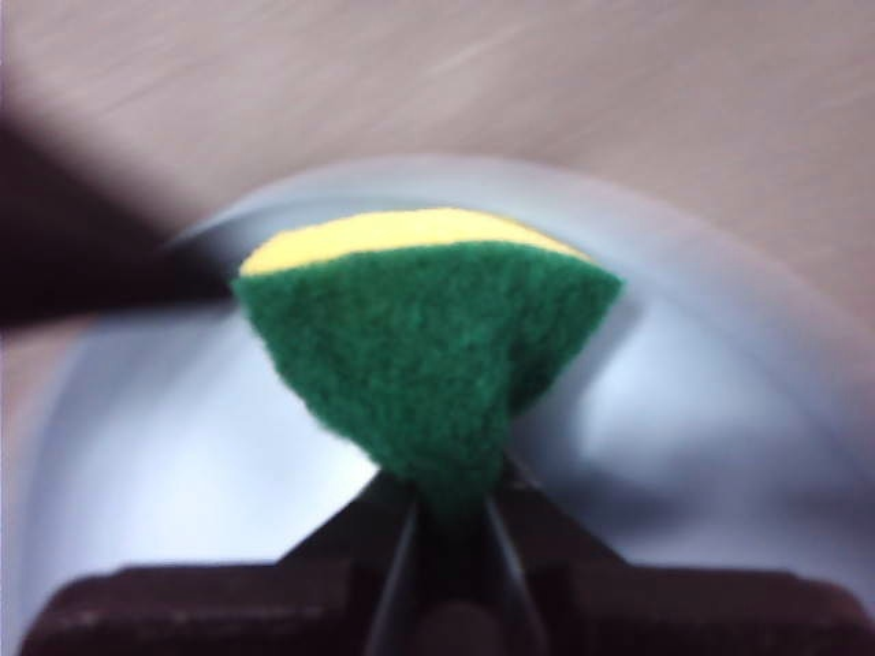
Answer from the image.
Give me the width of the sponge, please.
=> 0.062m
